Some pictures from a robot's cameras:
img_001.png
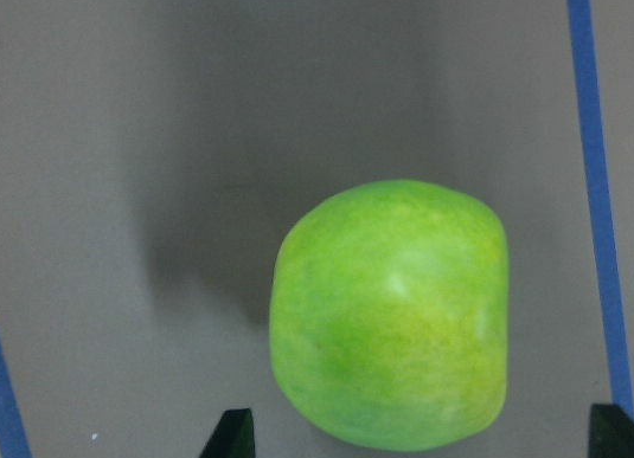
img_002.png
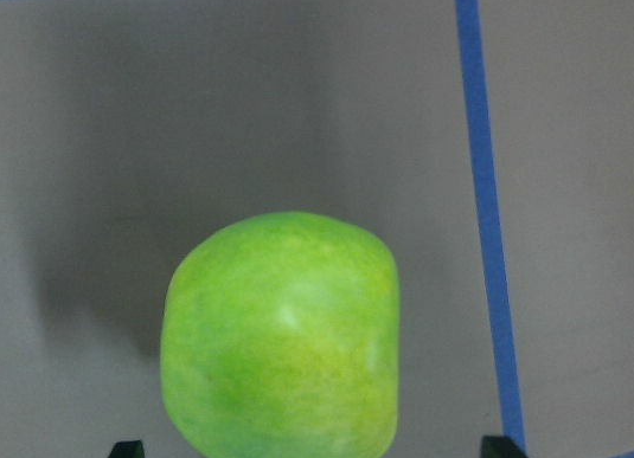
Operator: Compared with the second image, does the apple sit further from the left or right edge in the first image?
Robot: left
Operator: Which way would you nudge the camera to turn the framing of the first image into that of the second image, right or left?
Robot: right
